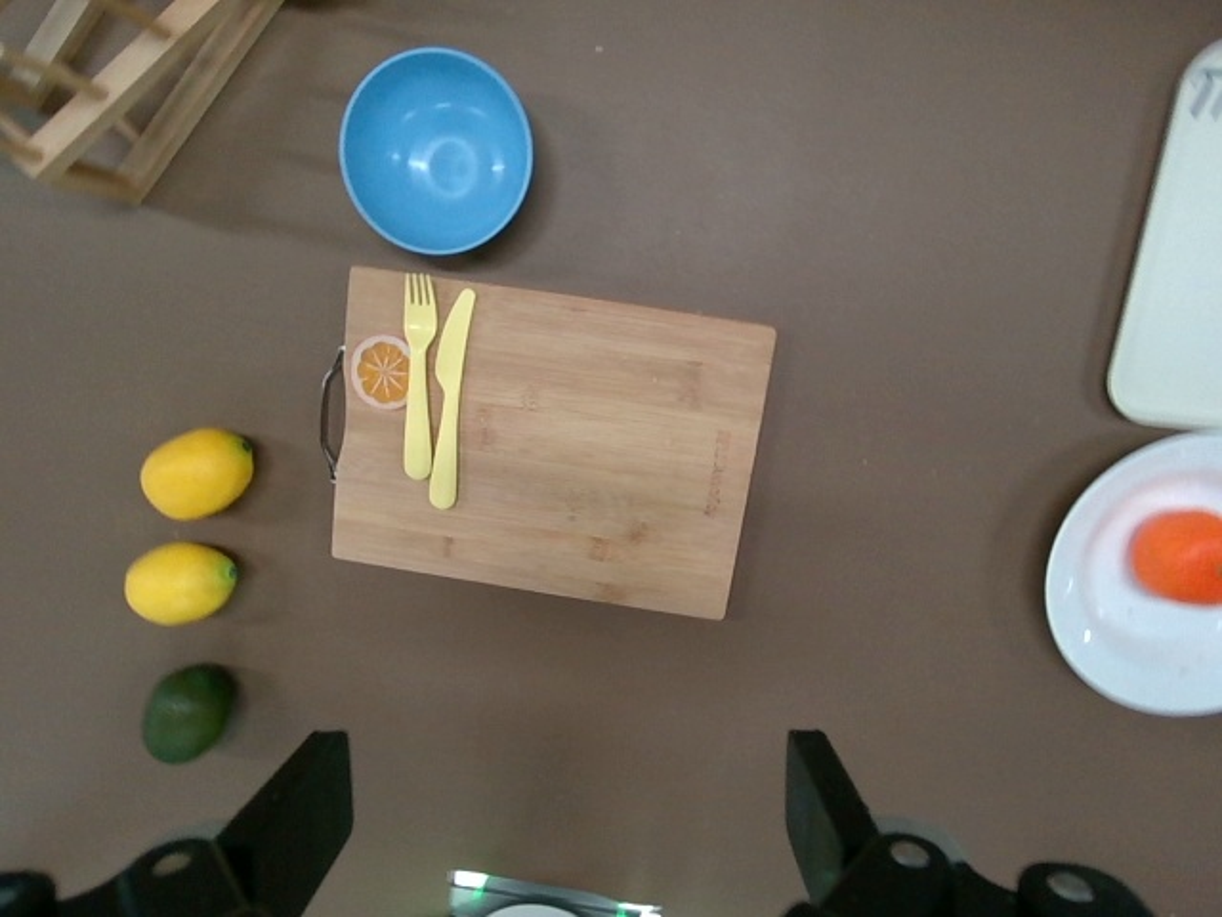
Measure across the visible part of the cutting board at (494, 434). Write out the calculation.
Actual span ≈ 32.3 cm
Endpoints: (344, 411), (750, 474)
Span in the image = √((750 - 344)² + (474 - 411)²) = 411 px
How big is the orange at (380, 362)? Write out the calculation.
Actual span ≈ 5.6 cm
Endpoints: (380, 335), (380, 407)
Span in the image = 407 - 335 = 72 px
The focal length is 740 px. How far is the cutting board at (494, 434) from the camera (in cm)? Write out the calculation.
Distance = focal length · actual span / span in the image = 740 · 32.3 / 411 = 58.2 cm
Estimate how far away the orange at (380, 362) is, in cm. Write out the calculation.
Distance = focal length · actual span / span in the image = 740 · 5.6 / 72 = 57.6 cm
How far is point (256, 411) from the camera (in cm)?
60.2
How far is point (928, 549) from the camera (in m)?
0.595
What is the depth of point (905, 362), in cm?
56.8
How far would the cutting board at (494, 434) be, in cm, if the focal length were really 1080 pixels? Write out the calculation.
Distance = focal length · actual span / span in the image = 1080 · 32.3 / 411 = 84.9 cm
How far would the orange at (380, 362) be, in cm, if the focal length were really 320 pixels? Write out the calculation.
Distance = focal length · actual span / span in the image = 320 · 5.6 / 72 = 24.9 cm
